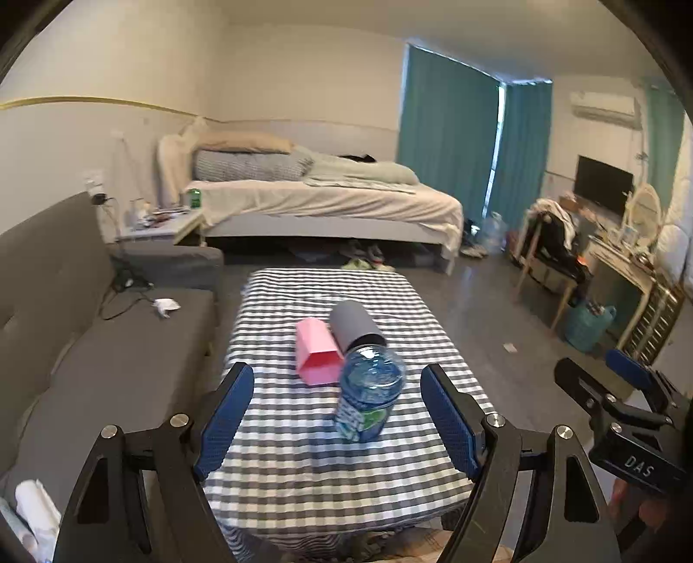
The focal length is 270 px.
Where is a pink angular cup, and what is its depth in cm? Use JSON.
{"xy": [318, 350], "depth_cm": 34.3}
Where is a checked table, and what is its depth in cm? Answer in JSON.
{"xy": [303, 467], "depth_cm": 25.3}
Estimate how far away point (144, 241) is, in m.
1.02
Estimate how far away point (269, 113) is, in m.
2.42
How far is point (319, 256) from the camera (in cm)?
202.1
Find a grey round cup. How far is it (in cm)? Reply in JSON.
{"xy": [353, 323], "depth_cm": 39.6}
